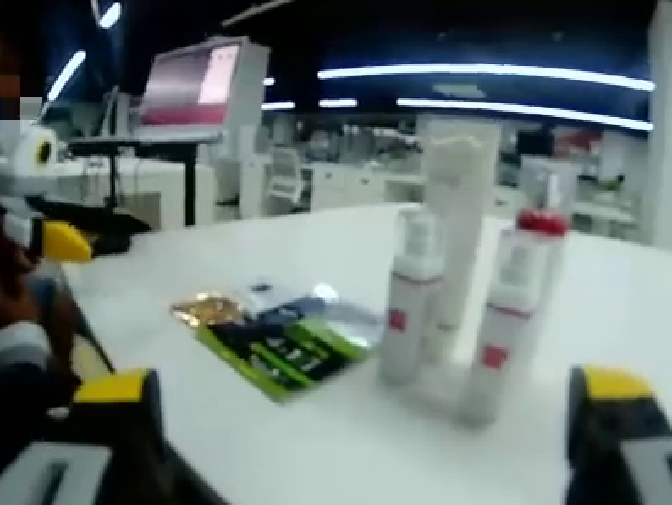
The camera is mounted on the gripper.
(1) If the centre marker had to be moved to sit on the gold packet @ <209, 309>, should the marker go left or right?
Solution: Left.
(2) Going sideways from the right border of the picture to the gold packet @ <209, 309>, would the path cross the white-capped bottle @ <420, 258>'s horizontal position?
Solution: Yes.
